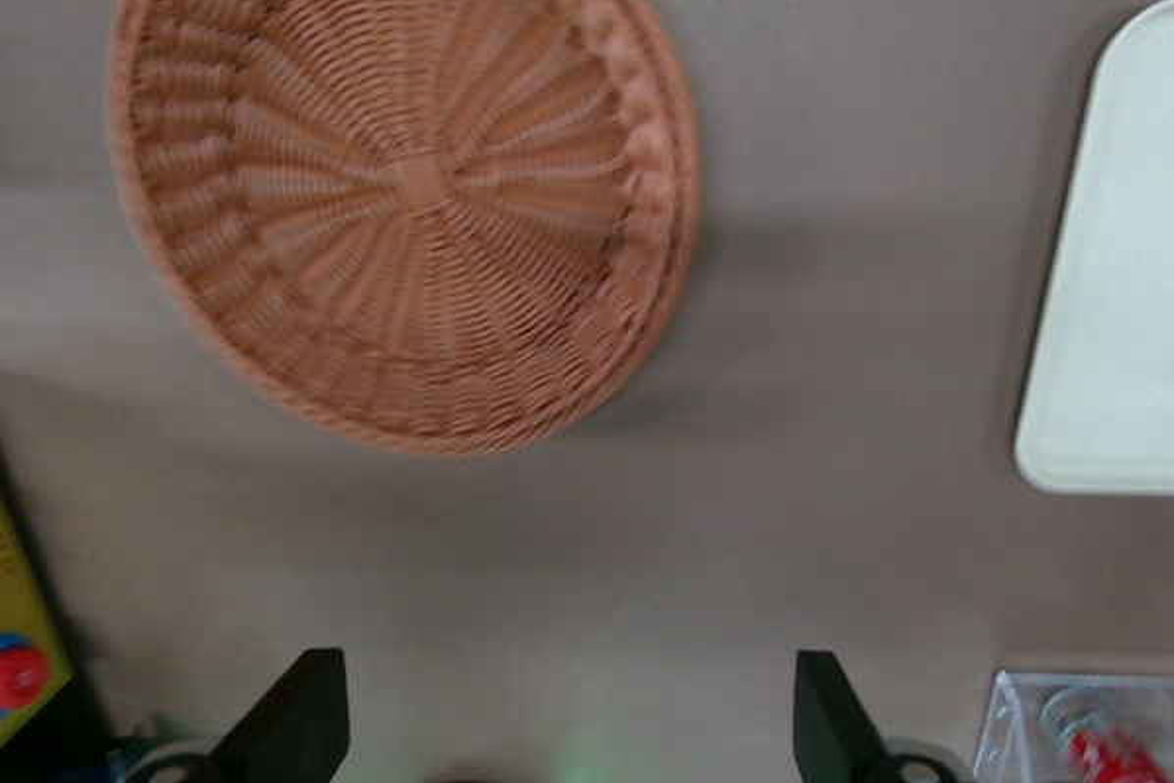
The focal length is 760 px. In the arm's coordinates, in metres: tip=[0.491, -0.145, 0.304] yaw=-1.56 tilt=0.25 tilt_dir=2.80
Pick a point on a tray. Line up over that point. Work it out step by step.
Tray: pixel (1151, 267)
Spot straight below the gripper: (649, 325)
Error right in the image ≈ 0.272 m
Error up in the image ≈ 0.021 m
Image right, in the arm's axes = (cos(yaw), sin(yaw)) = (cos(-1.56), sin(-1.56)) = (0.011, -1.000)
Image up, in the arm's axes = (-sin(yaw), cos(yaw)) = (1.000, 0.011)
Move = error right * image right + error up * image up = 0.272 * (0.011, -1.000) + 0.021 * (1.000, 0.011) = (0.024, -0.272) m
Target = tip + move = (0.491, -0.145) + (0.024, -0.272) = (0.515, -0.417) m
Length of the move = sqrt(0.024^2 + (-0.272)^2) = 0.273 m
Lined up already (within 0.02 m)? 0.273 >= 0.02, so no
